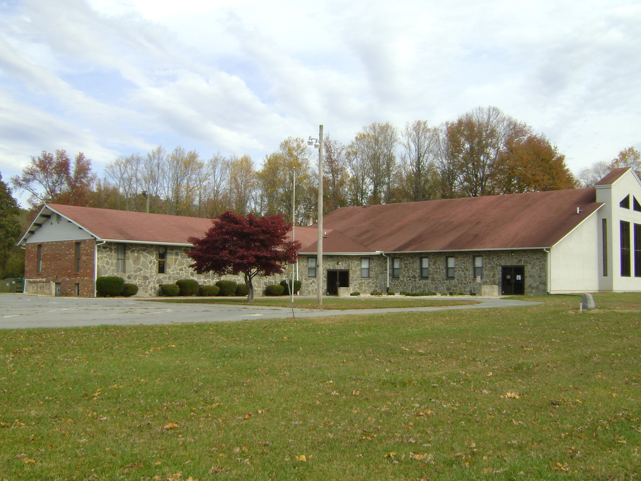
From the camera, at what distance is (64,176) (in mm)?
61792

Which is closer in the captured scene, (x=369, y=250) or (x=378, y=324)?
(x=378, y=324)

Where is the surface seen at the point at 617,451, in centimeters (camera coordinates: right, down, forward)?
(290, 206, 605)

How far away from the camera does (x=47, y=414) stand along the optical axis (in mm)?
7287

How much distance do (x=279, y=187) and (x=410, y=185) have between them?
43.2ft

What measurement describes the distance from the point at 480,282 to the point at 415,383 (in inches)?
1166

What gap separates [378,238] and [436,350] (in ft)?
103

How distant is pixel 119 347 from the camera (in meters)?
12.1

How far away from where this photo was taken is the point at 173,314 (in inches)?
784

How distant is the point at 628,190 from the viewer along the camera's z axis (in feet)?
131

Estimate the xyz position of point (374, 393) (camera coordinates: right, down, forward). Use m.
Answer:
(0.76, 2.16, 8.73)

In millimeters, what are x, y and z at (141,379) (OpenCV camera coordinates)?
(-2683, 2080, 9273)

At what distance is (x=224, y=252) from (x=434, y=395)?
20.1 metres

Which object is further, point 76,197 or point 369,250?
point 76,197

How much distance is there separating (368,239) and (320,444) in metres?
37.8

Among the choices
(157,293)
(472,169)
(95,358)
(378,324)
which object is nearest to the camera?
(95,358)

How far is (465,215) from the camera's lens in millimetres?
42503

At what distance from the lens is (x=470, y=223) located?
40972 mm

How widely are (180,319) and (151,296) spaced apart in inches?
706

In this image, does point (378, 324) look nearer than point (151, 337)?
No

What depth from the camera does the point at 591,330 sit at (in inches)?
601

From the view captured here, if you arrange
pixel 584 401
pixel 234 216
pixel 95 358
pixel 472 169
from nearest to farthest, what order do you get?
pixel 584 401 < pixel 95 358 < pixel 234 216 < pixel 472 169

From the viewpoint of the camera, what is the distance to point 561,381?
31.3ft
